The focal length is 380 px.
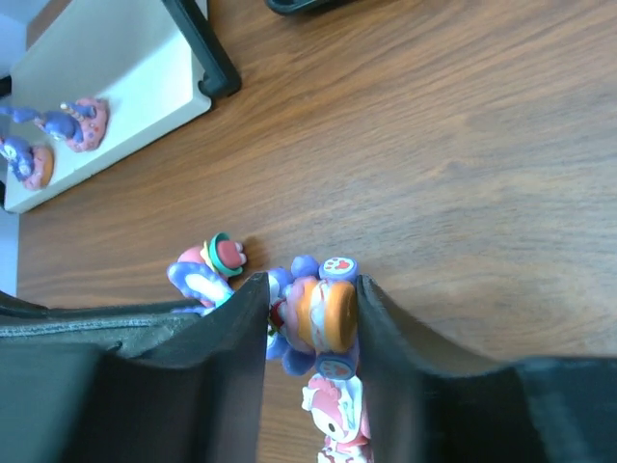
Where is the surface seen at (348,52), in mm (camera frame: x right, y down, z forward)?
(24, -135, 276)

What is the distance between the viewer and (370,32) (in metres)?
0.266

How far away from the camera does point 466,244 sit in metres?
0.219

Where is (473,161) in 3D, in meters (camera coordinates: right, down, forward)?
(0.092, -0.044, 0.220)

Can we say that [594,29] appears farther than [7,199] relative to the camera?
No

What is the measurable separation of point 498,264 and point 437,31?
15.1cm

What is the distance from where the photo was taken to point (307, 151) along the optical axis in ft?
0.951

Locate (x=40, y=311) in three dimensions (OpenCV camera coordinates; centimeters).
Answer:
(-12.2, 3.3, 16.7)

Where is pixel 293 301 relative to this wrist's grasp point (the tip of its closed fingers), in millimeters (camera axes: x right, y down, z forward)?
(-6, 4, -17)

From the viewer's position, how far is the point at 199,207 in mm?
358

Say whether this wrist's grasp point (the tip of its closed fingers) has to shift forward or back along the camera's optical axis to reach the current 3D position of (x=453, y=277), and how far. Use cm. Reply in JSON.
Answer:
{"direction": "forward", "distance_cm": 7.2}

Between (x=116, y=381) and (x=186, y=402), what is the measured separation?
0.015 metres

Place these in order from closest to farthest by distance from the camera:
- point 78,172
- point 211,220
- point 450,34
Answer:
1. point 450,34
2. point 211,220
3. point 78,172

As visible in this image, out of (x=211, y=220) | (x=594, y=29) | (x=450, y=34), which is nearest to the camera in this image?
(x=594, y=29)

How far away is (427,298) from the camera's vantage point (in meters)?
0.229

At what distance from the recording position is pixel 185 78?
34.1 centimetres

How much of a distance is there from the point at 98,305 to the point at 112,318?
0.342 metres

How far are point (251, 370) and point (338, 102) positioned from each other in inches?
8.91

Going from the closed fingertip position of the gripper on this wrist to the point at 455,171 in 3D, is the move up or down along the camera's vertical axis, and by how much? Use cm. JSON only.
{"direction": "up", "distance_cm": 5.7}

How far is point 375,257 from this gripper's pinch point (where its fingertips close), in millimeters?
110

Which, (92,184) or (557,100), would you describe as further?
(92,184)

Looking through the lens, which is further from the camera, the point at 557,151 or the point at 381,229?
the point at 381,229

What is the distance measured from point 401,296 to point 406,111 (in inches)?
4.71

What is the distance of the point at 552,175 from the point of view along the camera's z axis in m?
0.197

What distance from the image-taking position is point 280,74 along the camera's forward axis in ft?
1.025

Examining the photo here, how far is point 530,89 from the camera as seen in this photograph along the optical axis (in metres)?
0.206

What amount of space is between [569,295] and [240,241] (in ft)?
0.774
